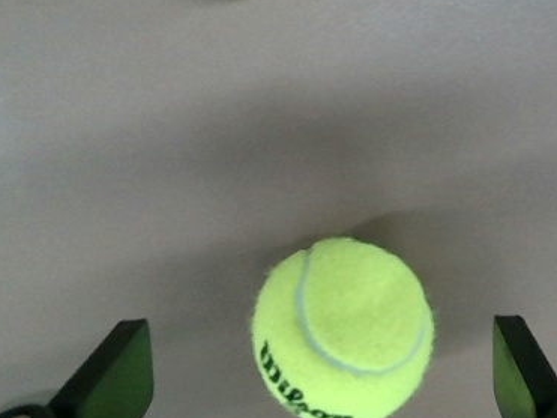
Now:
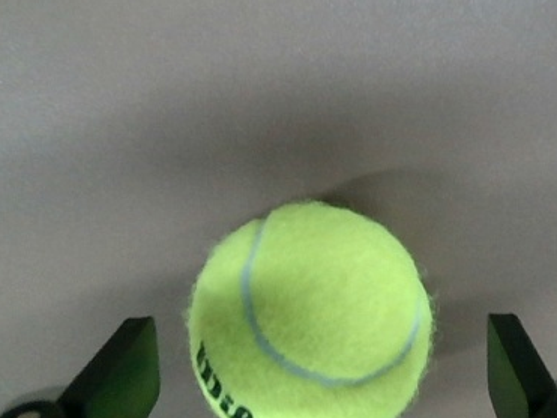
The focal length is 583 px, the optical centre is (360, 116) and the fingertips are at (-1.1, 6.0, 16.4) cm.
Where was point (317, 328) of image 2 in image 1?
[351, 333]
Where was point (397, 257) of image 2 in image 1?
[408, 282]
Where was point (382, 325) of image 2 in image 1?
[397, 332]
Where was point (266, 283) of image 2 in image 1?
[314, 300]
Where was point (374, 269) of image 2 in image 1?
[392, 291]
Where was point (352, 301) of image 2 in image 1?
[376, 315]
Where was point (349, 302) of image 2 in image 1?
[374, 316]
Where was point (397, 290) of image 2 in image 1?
[408, 307]
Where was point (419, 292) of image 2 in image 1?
[425, 308]
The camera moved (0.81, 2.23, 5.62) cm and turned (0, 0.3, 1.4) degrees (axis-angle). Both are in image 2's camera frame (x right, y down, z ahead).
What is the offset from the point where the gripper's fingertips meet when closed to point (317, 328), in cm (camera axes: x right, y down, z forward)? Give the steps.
Same point in image 1: (351, 333)
Lens distortion: small
Without the rotation = (351, 333) rotated by (0, -0.3, -1.4) degrees = (353, 333)
Parallax in x = 353 - 317 = 36 px
Pixels from centre = 353 - 360 = -7 px
Depth = (focal length * move right - pixels from centre * move ahead) / parallax = (583 * 0.81 - (-7) * 5.62) / 36 = (472.23 - (-39.34)) / 36 = 511.57 / 36 = 14.2 cm
Right of the camera = (x - centre x) * depth / focal length = (317 - 360) * 14.2 / 583 = -1.0 cm
Down from the camera = (y - centre y) * depth / focal length = (328 - 116) * 14.2 / 583 = 5.2 cm
From the fingertips = (right, down, depth) - fingertips = (-1.0, 5.2, 14.2) - (-1.1, 6.0, 16.4) = (0.1, -0.8, -2.2) cm
Would closing now pinch that exact spot? maybe
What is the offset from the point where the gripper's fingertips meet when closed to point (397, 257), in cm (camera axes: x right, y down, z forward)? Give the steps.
Same point in image 1: (408, 282)
Lens distortion: small
Without the rotation = (408, 282) rotated by (0, -0.3, -1.4) degrees = (409, 281)
Parallax in y = 281 - 257 = 24 px
Pixels from centre = 281 - 116 = 165 px
Depth = (focal length * move down - pixels from centre * move ahead) / parallax = (583 * 2.23 - 165 * 5.62) / 24 = (1300.09 - 927.3) / 24 = 372.79 / 24 = 15.5 cm
Right of the camera = (x - centre x) * depth / focal length = (397 - 360) * 15.5 / 583 = 1.0 cm
Down from the camera = (y - centre y) * depth / focal length = (257 - 116) * 15.5 / 583 = 3.7 cm
From the fingertips = (right, down, depth) - fingertips = (1.0, 3.7, 15.5) - (-1.1, 6.0, 16.4) = (2.1, -2.3, -0.9) cm
Would closing now pinch that exact spot? no
